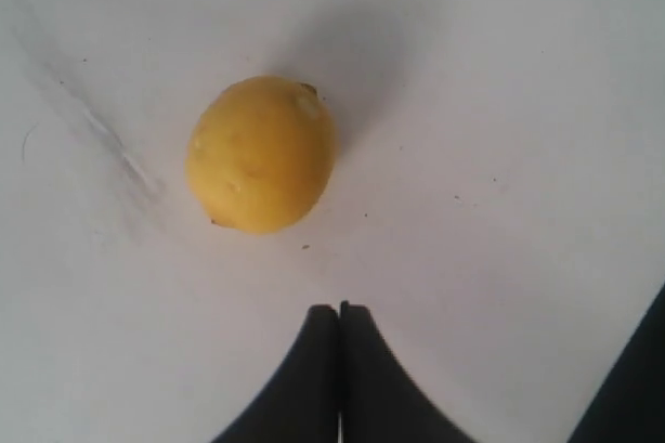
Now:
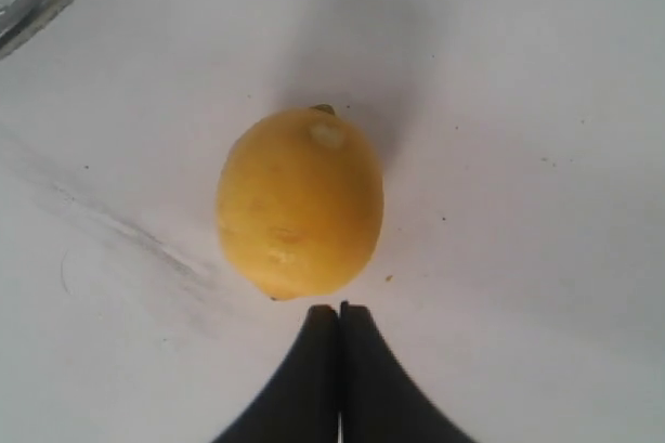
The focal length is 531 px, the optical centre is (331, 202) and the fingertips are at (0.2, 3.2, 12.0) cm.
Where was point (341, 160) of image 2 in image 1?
[313, 129]
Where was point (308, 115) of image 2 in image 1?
[296, 87]
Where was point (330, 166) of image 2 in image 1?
[303, 130]
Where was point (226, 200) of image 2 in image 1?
[209, 127]
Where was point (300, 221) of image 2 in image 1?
[265, 162]
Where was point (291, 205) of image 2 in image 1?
[263, 147]
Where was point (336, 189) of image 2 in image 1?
[301, 148]
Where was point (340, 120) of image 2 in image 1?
[319, 102]
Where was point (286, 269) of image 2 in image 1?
[237, 197]
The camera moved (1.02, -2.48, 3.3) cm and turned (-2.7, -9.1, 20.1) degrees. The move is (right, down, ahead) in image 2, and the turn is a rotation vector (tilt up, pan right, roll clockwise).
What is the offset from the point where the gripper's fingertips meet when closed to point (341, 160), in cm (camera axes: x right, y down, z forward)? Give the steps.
Same point in image 1: (313, 129)
Lens distortion: small
Without the rotation = (313, 129) rotated by (2.7, 9.1, -20.1) degrees = (367, 100)
Disparity in y = 100 - 160 = -60 px
Pixels from centre = 100 - 202 = -102 px
Depth = (focal length · move down - pixels from centre · move ahead) / disparity = (531 · (-2.48) - (-102) · 3.3) / (-60) = (-1316.88 - (-336.6)) / (-60) = -980.28 / (-60) = 16.3 cm
Right of the camera = (x - centre x) · depth / focal length = (341 - 331) · 16.3 / 531 = 0.3 cm
Down from the camera = (y - centre y) · depth / focal length = (160 - 202) · 16.3 / 531 = -1.3 cm
From the fingertips = (right, down, depth) - fingertips = (0.3, -1.3, 16.3) - (0.2, 3.2, 12.0) = (0.1, -4.5, 4.3) cm
Would the fingertips close on that exact spot? no
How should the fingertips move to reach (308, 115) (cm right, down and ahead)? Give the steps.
Same point in image 1: (296, 87)
Lens distortion: small
Without the rotation = (296, 87) rotated by (2.7, 9.1, -20.1) degrees = (337, 66)
Disparity in y = 66 - 115 = -49 px
Pixels from centre = 66 - 202 = -136 px
Depth = (focal length · move down - pixels from centre · move ahead) / disparity = (531 · (-2.48) - (-136) · 3.3) / (-49) = (-1316.88 - (-448.8)) / (-49) = -868.08 / (-49) = 17.7 cm
Right of the camera = (x - centre x) · depth / focal length = (308 - 331) · 17.7 / 531 = -0.8 cm
Down from the camera = (y - centre y) · depth / focal length = (115 - 202) · 17.7 / 531 = -2.9 cm
From the fingertips = (right, down, depth) - fingertips = (-0.8, -2.9, 17.7) - (0.2, 3.2, 12.0) = (-1.0, -6.1, 5.7) cm
Would the fingertips close on that exact spot? no
